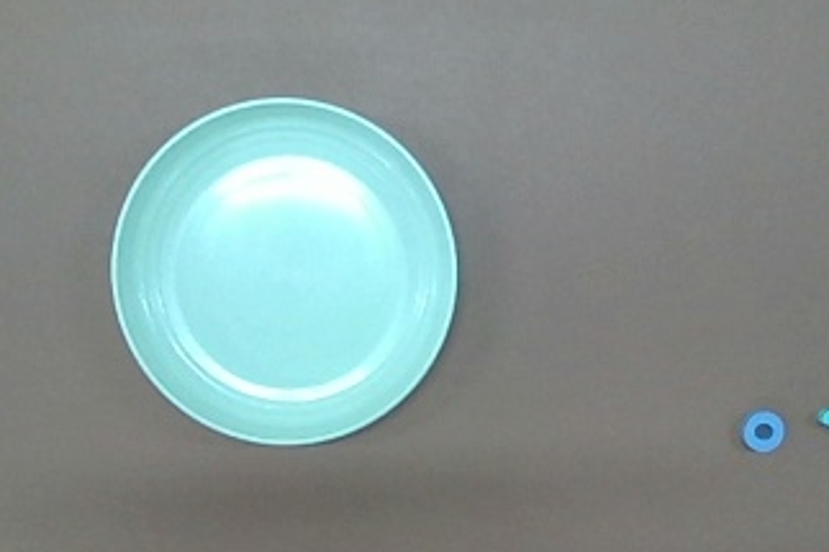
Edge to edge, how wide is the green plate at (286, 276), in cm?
About 19.8 cm, judging by the image.
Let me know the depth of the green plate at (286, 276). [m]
0.588 m.
